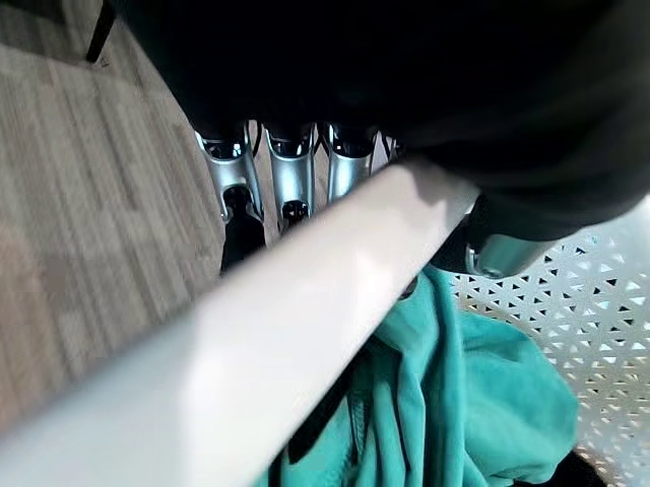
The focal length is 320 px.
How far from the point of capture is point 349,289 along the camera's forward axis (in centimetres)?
6.9

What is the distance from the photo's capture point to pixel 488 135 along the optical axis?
2.63 inches

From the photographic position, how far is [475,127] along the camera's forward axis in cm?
6.6

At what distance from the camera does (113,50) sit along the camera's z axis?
85.6 centimetres

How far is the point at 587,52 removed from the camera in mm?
49

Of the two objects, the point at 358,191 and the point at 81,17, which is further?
the point at 81,17

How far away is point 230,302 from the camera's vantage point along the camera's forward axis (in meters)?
0.064

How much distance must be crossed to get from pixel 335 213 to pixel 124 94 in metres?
1.021

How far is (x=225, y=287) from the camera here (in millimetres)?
67

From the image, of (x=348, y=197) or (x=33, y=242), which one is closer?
(x=348, y=197)

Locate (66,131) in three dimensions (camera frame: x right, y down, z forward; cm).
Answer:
(-57.9, -28.5, 69.0)

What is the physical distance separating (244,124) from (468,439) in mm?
152

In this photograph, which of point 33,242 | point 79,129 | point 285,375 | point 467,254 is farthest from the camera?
point 79,129

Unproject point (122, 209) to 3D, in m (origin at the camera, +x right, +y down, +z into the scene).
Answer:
(-0.466, -0.117, 0.706)

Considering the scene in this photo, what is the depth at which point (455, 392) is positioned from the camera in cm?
13.7

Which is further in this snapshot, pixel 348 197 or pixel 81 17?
pixel 81 17

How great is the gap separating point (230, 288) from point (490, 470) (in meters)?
0.146

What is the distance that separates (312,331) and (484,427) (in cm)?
12.1

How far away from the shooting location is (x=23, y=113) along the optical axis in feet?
2.099

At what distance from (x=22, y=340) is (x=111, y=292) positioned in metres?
0.148

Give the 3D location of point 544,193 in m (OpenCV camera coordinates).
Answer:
(0.048, -0.015, 0.072)

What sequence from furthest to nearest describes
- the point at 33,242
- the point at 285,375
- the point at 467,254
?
the point at 33,242 > the point at 467,254 > the point at 285,375

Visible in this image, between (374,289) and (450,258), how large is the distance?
54mm
